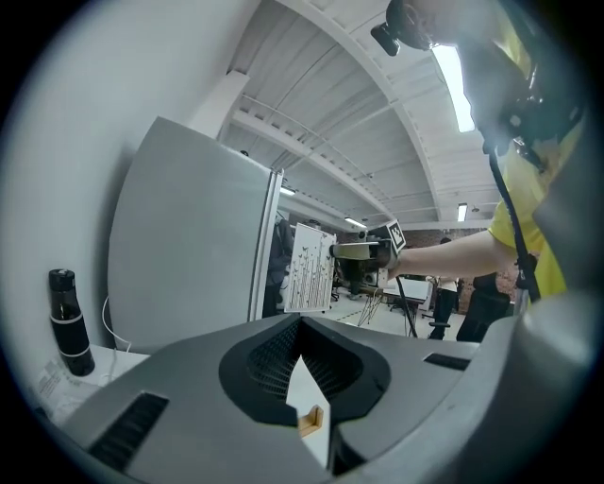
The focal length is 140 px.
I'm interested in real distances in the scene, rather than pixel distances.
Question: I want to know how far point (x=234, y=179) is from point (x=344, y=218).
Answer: 4.25 metres

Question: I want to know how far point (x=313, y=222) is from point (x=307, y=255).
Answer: 4.03 metres

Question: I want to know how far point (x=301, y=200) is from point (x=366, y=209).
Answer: 2.06 metres

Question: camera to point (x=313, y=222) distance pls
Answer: That's 4.20 metres.

